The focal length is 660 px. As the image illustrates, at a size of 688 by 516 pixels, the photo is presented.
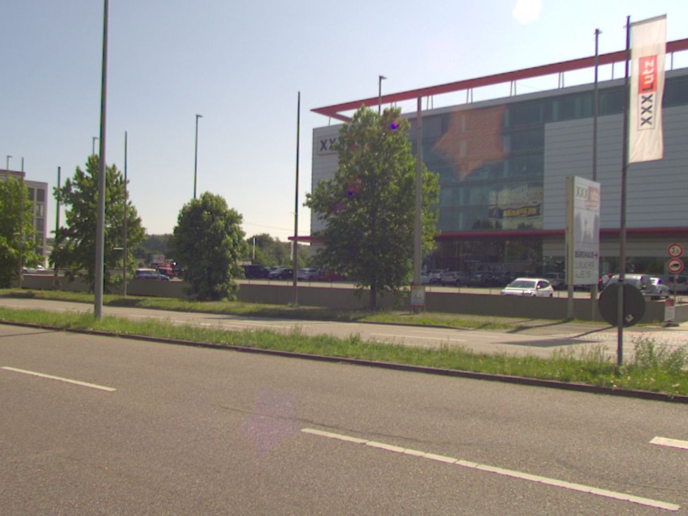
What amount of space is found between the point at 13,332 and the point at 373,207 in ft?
66.7

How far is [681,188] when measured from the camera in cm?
7872

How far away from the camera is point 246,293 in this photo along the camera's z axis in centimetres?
4674

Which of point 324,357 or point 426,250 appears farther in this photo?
point 426,250

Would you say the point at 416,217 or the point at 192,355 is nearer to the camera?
the point at 192,355

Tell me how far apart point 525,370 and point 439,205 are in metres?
25.1

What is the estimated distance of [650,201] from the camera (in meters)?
80.7

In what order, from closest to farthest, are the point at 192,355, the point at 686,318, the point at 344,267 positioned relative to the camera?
the point at 192,355
the point at 686,318
the point at 344,267

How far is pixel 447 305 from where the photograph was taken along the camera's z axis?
122ft

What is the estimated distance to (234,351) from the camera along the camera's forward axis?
11431 millimetres

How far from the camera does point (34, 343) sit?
1281cm

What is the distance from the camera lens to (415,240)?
30073 millimetres

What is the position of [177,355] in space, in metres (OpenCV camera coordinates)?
(-2.89, 1.63, 11.20)

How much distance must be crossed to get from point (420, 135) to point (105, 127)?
1723cm

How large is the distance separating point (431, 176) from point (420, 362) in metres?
24.7

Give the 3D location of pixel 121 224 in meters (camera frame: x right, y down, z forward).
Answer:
(-17.21, -2.53, 49.67)

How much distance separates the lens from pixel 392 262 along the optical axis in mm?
32077

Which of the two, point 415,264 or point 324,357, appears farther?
point 415,264

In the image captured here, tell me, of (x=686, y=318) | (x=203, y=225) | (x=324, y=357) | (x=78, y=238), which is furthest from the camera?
(x=78, y=238)

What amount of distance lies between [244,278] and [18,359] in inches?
1223

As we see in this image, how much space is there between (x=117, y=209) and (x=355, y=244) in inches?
978

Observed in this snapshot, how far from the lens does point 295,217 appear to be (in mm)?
35442

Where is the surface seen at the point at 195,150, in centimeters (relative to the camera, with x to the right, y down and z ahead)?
(-1179, -823, 5133)
